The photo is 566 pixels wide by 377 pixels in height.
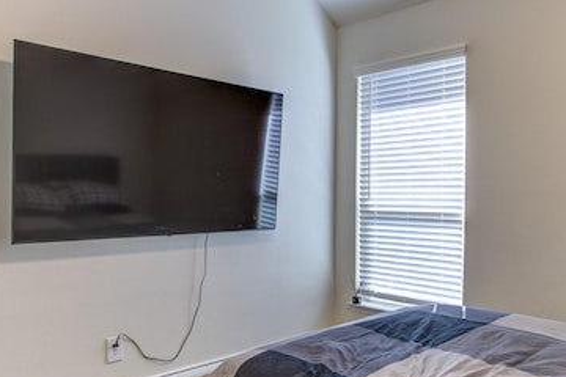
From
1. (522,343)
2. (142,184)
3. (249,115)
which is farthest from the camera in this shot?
(249,115)

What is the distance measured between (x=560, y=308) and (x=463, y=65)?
1548 millimetres

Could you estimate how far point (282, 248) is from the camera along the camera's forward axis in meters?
3.54

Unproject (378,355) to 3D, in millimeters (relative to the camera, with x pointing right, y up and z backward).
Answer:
(320, -561, -1685)

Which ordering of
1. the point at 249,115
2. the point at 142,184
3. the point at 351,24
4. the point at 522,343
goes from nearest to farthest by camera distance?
the point at 522,343, the point at 142,184, the point at 249,115, the point at 351,24

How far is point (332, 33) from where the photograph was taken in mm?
3958

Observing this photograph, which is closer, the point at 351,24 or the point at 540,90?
the point at 540,90

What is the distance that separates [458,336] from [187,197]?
5.39 ft

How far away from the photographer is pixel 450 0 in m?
3.28

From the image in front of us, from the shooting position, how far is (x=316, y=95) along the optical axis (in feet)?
12.5

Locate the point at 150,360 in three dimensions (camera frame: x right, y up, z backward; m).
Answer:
(-0.75, -0.98, -2.93)

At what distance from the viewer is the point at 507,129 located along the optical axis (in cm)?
298

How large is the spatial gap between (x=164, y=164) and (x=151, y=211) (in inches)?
10.1

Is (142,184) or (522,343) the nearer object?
(522,343)

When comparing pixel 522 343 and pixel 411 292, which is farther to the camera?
pixel 411 292

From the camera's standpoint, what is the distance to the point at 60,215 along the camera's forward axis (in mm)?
2435

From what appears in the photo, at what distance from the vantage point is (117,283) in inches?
111

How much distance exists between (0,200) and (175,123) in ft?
2.96

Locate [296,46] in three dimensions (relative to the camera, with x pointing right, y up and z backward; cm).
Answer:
(10, 96, -367)

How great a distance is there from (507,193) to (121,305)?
7.41ft

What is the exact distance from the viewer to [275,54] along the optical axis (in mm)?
3545

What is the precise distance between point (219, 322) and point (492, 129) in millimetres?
2030

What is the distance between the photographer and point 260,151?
3.27 metres
